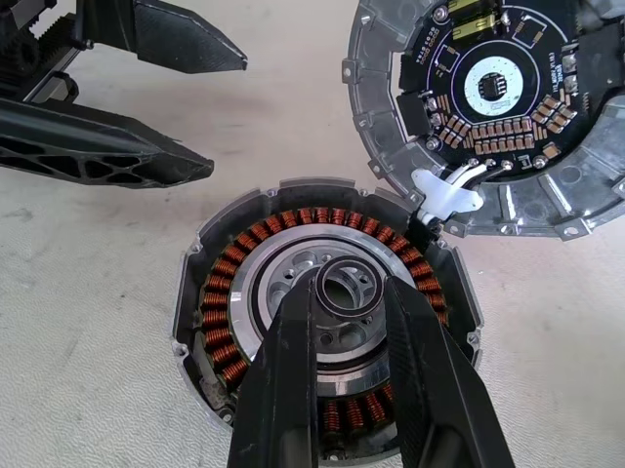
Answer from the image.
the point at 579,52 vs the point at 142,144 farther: The point at 142,144.
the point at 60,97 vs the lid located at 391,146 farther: The point at 60,97.
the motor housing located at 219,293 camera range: 112 mm.
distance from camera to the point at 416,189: 124 mm.
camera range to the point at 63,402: 123 mm.
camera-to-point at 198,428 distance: 119 mm.
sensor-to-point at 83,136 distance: 107 mm.
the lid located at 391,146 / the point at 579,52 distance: 53 mm.
